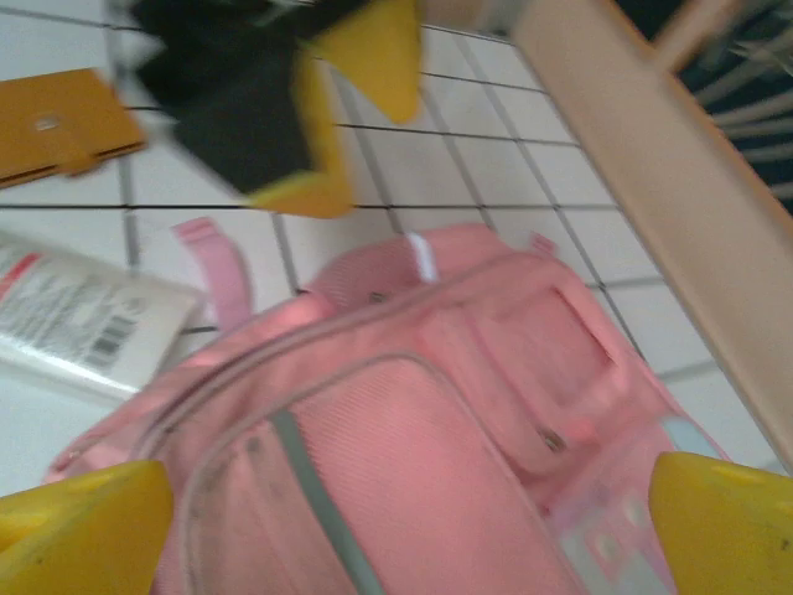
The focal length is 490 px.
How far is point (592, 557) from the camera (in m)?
0.258
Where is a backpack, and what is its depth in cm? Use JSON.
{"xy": [410, 434], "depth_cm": 23.4}
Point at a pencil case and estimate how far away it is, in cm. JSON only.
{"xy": [65, 124], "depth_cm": 32.6}
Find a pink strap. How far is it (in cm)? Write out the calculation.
Pixel: (227, 279)
Edge pixels: (204, 276), (240, 259)
Size in the image = √((240 - 204)² + (276 - 259)²) = 40 px
Actual size ≈ 2.7 cm
Distance from the camera = focal length · actual size / size in the image = 490 · 2.7 / 40 = 33.1 cm
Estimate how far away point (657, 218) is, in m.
0.561
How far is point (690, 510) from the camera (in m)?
0.081
